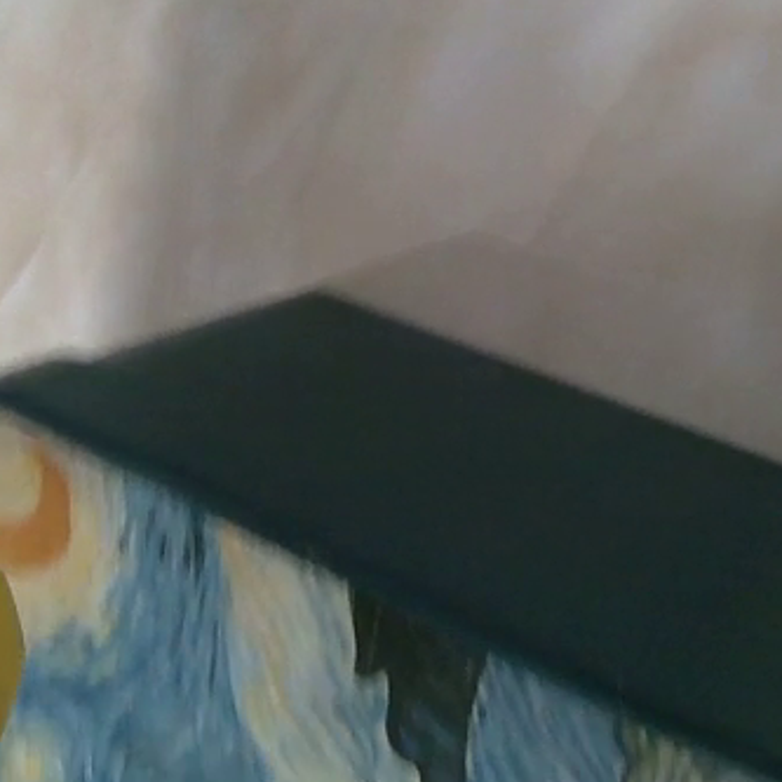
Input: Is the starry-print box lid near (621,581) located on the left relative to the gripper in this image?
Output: no
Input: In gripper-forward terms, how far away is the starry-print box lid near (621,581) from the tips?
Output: 0.6 cm
